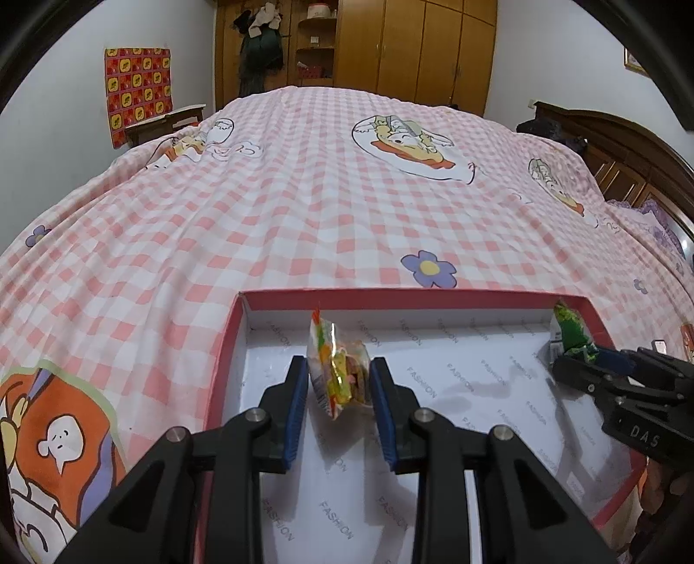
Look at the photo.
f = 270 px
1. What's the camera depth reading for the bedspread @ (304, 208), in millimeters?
264mm
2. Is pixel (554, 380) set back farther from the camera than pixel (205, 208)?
no
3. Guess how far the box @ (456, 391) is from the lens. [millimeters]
134mm
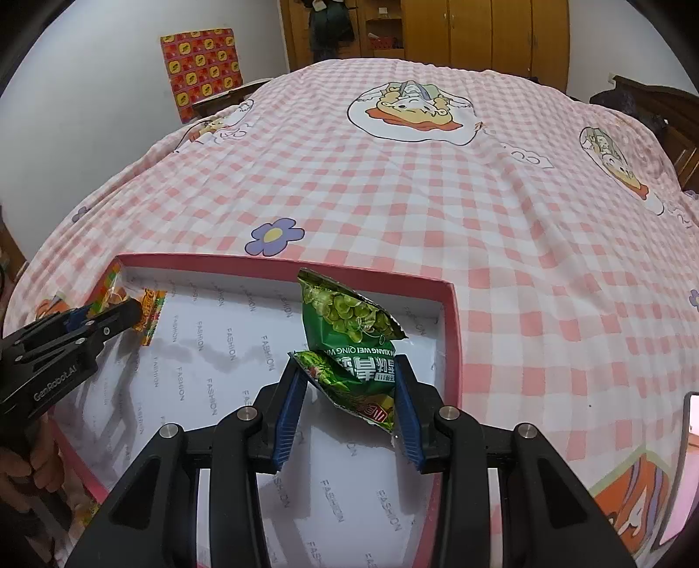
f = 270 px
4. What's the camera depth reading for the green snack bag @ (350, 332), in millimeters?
111mm
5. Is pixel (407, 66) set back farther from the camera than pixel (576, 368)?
yes
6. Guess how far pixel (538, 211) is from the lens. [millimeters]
199mm
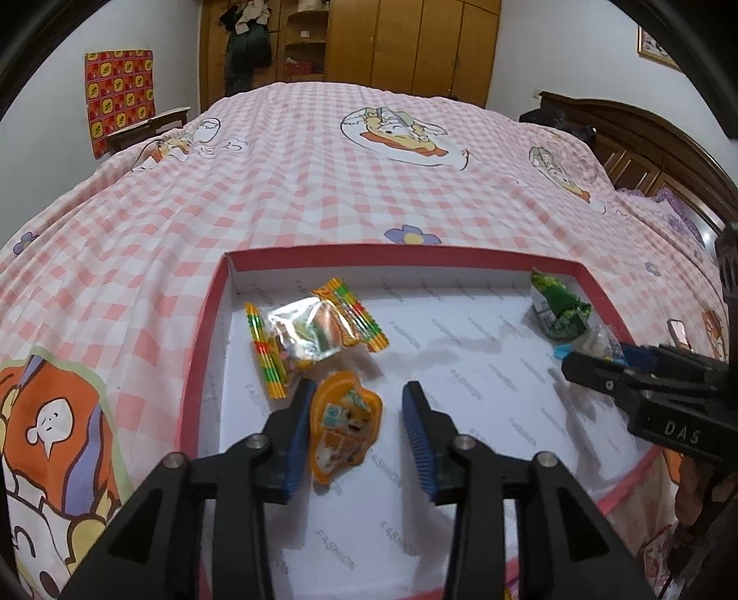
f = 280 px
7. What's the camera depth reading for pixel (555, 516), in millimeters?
41mm
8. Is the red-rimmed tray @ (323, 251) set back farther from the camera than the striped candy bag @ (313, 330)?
yes
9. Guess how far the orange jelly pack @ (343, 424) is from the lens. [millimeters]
97mm
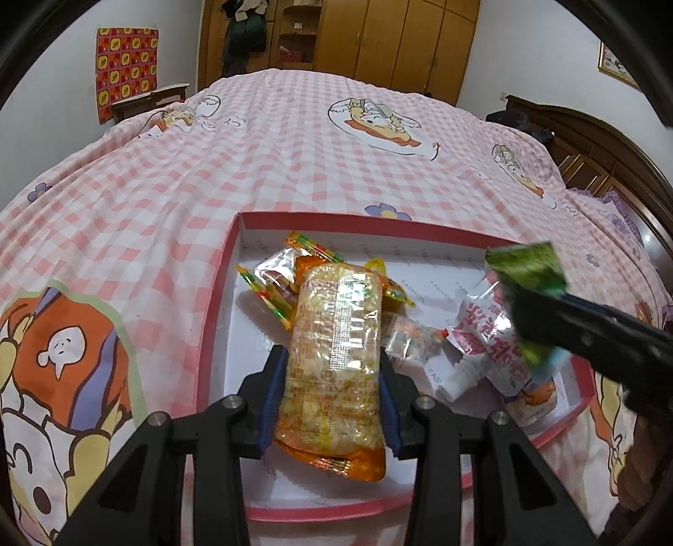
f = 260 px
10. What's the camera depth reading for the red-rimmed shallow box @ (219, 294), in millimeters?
129mm
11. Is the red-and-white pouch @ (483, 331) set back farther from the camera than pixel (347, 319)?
yes
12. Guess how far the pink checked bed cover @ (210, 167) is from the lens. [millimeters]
243mm
